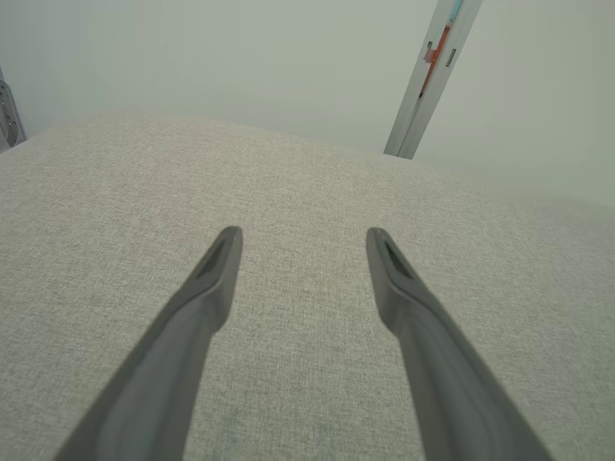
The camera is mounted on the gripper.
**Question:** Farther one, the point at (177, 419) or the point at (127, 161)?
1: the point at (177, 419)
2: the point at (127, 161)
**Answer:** 2

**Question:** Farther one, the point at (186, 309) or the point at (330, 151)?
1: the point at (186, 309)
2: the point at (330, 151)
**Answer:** 2

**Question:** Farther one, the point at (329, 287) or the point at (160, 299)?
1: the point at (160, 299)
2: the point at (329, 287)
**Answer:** 2

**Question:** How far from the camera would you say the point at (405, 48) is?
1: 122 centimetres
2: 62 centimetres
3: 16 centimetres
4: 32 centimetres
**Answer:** 2

